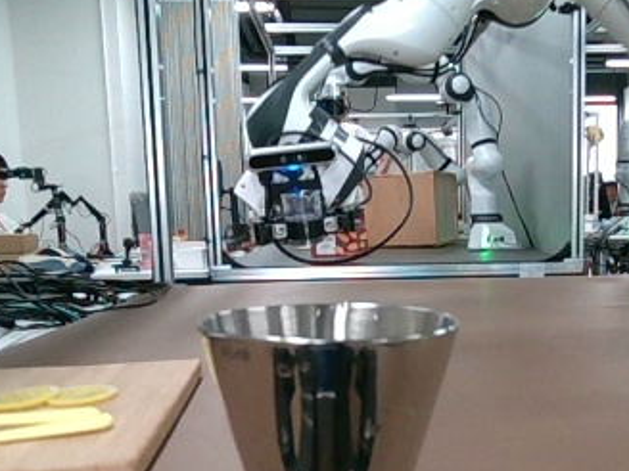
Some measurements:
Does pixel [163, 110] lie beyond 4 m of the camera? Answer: No.
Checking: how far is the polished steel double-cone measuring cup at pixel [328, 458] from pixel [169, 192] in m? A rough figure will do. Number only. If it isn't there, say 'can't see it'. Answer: 1.7
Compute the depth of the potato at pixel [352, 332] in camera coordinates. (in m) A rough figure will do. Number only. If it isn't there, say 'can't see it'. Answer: can't see it
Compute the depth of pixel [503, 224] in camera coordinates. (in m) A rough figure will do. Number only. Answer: 3.0
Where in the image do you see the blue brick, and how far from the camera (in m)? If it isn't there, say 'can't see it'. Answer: can't see it
